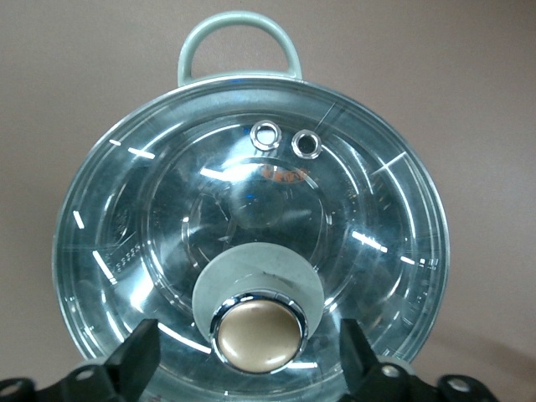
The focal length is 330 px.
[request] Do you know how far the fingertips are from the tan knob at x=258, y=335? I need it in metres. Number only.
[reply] 0.023
